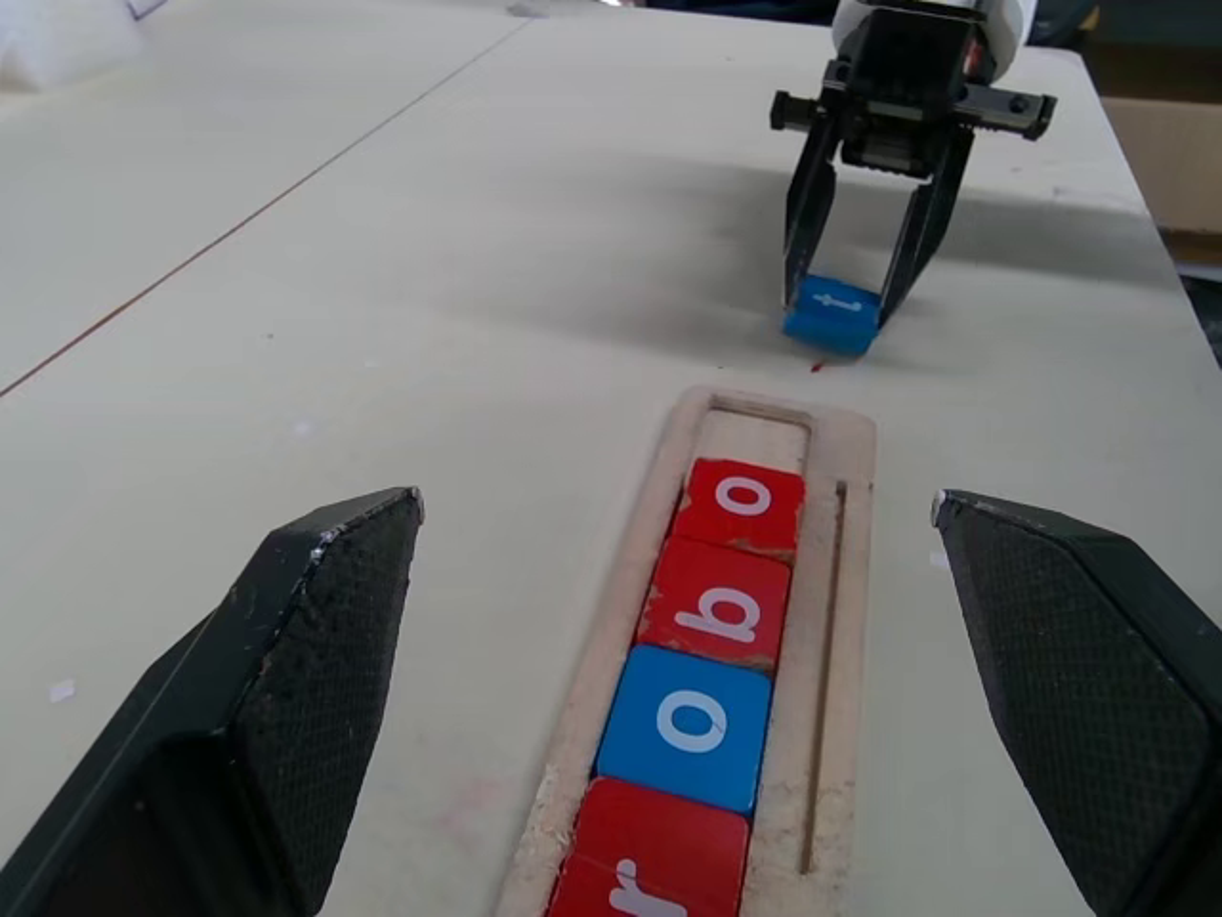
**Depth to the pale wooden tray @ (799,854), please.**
Maybe 140 millimeters.

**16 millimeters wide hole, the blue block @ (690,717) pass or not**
No.

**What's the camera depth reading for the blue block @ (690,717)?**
About 155 millimeters from the camera.

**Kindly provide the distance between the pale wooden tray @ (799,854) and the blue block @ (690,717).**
About 32 millimeters, straight-line.

